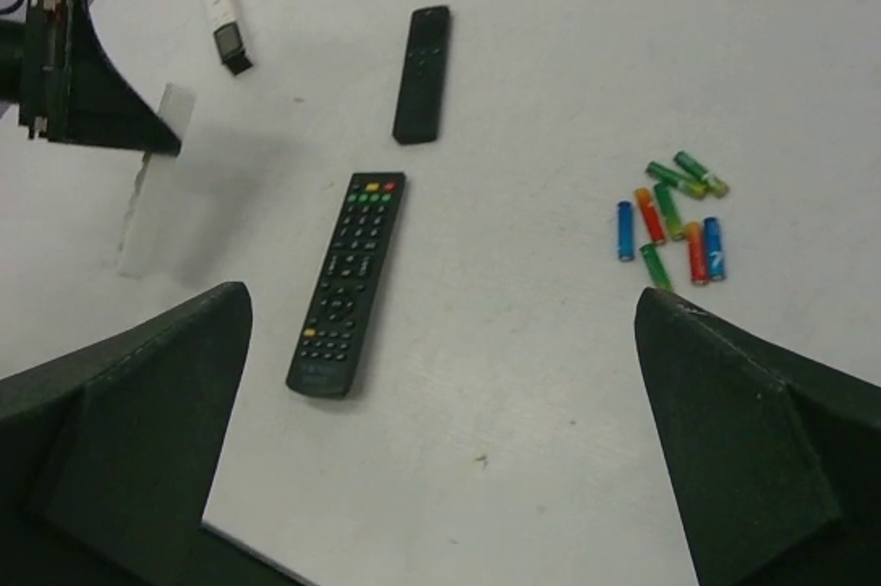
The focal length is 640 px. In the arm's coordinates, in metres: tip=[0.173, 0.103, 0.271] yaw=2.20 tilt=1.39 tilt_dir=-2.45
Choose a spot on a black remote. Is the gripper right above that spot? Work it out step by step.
Black remote: pixel (324, 361)
Where the gripper would land: (586, 467)
Gap right in the picture ~ -0.166 m
Gap up in the picture ~ 0.071 m
Picture right, in the arm's axes = (cos(yaw), sin(yaw)) = (cos(2.20), sin(2.20)) = (-0.589, 0.808)
Picture up, in the arm's axes = (-sin(yaw), cos(yaw)) = (-0.808, -0.589)
Move = gap right * picture right + gap up * picture up = -0.166 * (-0.589, 0.808) + 0.071 * (-0.808, -0.589) = (0.040, -0.176) m
Target = tip + move = (0.173, 0.103) + (0.040, -0.176) = (0.213, -0.073) m
Length of the move = sqrt(0.040**2 + (-0.176)**2) = 0.180 m
Lined up (within 0.02 m)? 0.180 >= 0.02, so no
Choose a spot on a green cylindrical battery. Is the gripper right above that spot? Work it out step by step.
Green cylindrical battery: pixel (685, 162)
Where the gripper would land: (586, 467)
Gap right in the picture ~ 0.089 m
Gap up in the picture ~ 0.197 m
Picture right, in the arm's axes = (cos(yaw), sin(yaw)) = (cos(2.20), sin(2.20)) = (-0.589, 0.808)
Picture up, in the arm's axes = (-sin(yaw), cos(yaw)) = (-0.808, -0.589)
Move = gap right * picture right + gap up * picture up = 0.089 * (-0.589, 0.808) + 0.197 * (-0.808, -0.589) = (-0.212, -0.044) m
Target = tip + move = (0.173, 0.103) + (-0.212, -0.044) = (-0.039, 0.059) m
Length of the move = sqrt((-0.212)**2 + (-0.044)**2) = 0.217 m
Lined up (within 0.02 m)? 0.217 >= 0.02, so no
